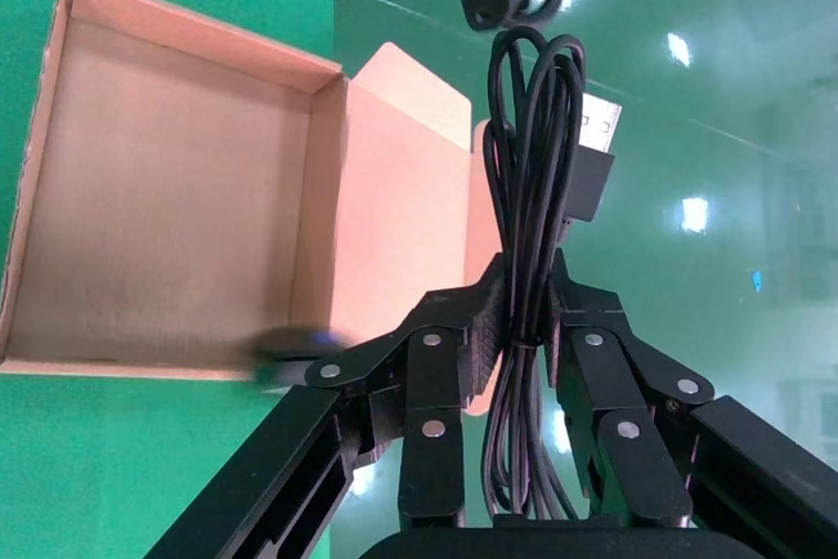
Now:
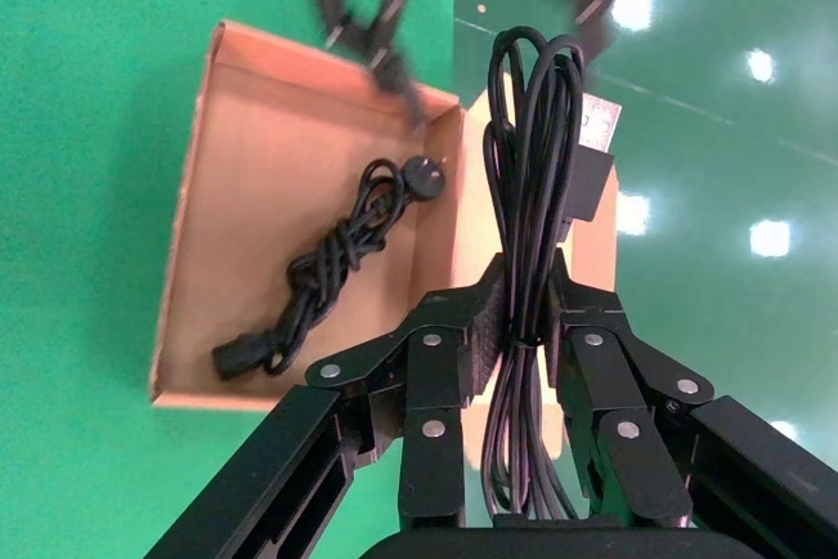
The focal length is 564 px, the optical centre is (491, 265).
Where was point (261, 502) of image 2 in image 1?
on the gripper
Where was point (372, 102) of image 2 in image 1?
[248, 66]
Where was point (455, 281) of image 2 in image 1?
[338, 248]
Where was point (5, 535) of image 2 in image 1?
out of view
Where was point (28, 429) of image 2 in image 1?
out of view
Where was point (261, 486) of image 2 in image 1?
on the gripper
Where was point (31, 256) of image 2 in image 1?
out of view
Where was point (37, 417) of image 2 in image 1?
out of view
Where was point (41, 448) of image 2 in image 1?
out of view
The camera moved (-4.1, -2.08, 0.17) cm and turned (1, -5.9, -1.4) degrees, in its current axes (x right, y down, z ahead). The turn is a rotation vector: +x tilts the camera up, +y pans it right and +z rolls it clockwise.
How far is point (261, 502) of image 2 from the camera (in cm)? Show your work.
In image 1: it moves with the camera, so can't triangulate
Estimated depth ~ 7.6 cm
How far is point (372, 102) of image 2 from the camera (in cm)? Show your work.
In image 1: (248, 66)
Lens distortion: small
With the camera's turn undone = (248, 66) rotated by (-1, 5.9, 1.4) degrees = (320, 79)
Shift in x = 320 - 372 = -52 px
Pixels from centre = 320 - 491 = -171 px
Depth = (focal length * move right - pixels from centre * move ahead) / shift = (564 * (-4.1) - (-171) * 0.17) / (-52) = (-2312.4 - (-29.07)) / (-52) = -2283.33 / (-52) = 43.9 cm
